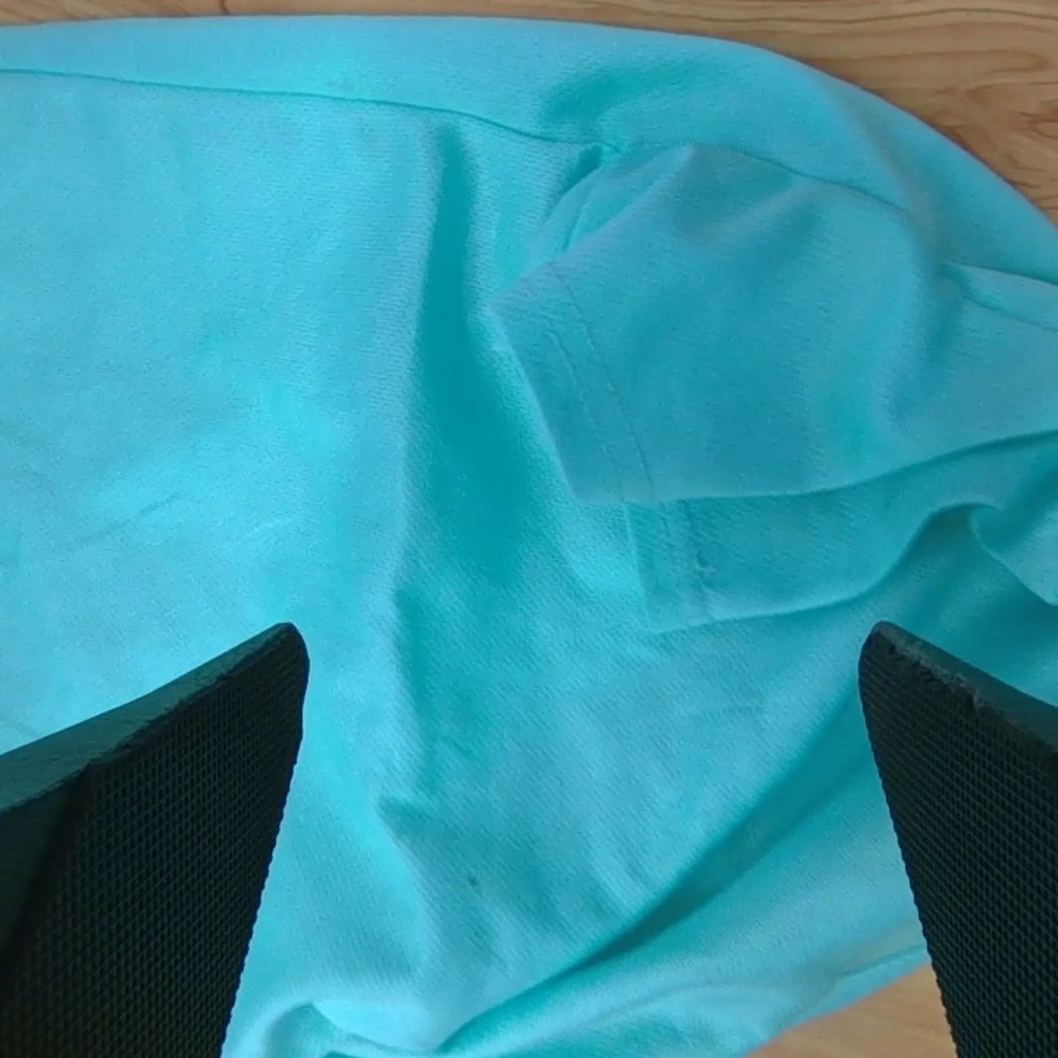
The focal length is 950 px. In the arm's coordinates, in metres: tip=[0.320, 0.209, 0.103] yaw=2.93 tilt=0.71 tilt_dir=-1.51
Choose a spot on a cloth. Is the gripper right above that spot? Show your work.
Cloth: at (65, 247)
Where the gripper would land: (669, 531)
Offset right in the image ≈ -0.171 m
Offset up in the image ≈ 0.072 m
Image right, in the arm's axes = (cos(yaw), sin(yaw)) = (cos(2.93), sin(2.93)) = (-0.978, 0.210)
Image up, in the arm's axes = (-sin(yaw), cos(yaw)) = (-0.210, -0.978)
Move = offset right × image right + offset up × image up = -0.171 × (-0.978, 0.210) + 0.072 × (-0.210, -0.978) = (0.152, -0.106) m
Goal = tip + move = (0.320, 0.209) + (0.152, -0.106) = (0.472, 0.103) m
Distance to move = √(0.152² + (-0.106)²) = 0.185 m
Lined up (within 0.02 m)? 0.185 ≥ 0.02, so no
